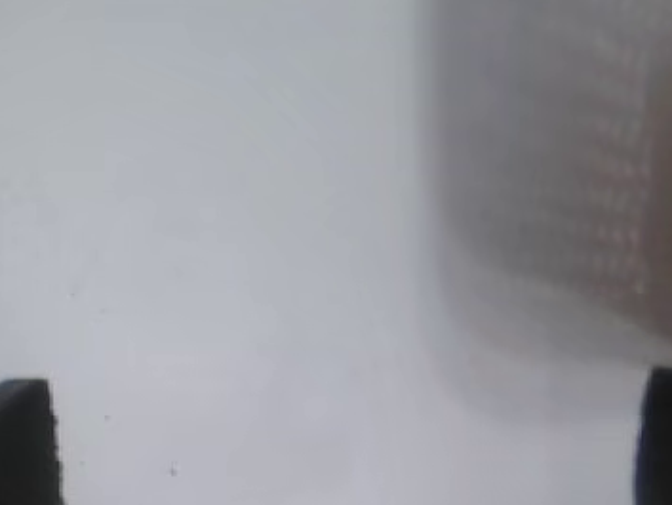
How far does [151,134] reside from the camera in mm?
297

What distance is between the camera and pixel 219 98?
0.973 feet

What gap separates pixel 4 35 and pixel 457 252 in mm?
151

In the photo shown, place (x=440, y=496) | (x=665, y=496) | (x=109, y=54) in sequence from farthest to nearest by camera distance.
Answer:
(x=440, y=496)
(x=109, y=54)
(x=665, y=496)

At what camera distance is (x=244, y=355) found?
0.317 metres

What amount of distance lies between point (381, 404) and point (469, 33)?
0.123 m

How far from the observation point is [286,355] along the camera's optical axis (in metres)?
0.318

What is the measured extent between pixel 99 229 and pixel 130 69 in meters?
0.050

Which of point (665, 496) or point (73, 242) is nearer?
point (665, 496)

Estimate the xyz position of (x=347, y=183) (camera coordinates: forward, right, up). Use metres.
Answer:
(0.307, 0.004, 0.021)

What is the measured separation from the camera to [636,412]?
0.335 meters

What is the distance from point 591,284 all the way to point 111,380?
0.518 feet

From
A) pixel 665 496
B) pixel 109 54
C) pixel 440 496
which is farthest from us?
pixel 440 496

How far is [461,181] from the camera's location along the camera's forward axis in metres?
0.310

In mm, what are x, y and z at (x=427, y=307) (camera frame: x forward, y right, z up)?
(319, 30, -18)

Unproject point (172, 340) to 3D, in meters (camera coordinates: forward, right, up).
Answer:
(0.314, -0.052, -0.028)

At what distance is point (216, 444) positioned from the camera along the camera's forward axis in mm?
323

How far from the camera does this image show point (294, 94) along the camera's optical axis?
29.8 centimetres

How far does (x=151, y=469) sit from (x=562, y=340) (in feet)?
0.464

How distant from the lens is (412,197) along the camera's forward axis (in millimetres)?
309

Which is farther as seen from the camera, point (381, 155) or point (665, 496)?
point (381, 155)

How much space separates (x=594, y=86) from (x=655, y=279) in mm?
68
